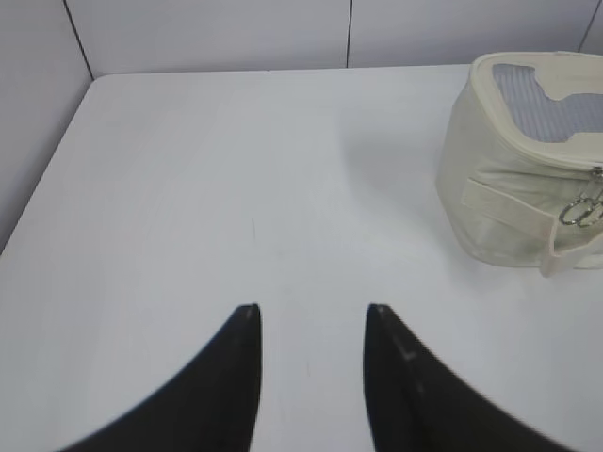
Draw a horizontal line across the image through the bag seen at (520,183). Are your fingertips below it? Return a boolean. true
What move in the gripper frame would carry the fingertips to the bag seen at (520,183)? 16.9 cm to the right / 3.7 cm down / 25.5 cm forward
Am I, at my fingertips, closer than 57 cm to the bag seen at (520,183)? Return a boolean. true
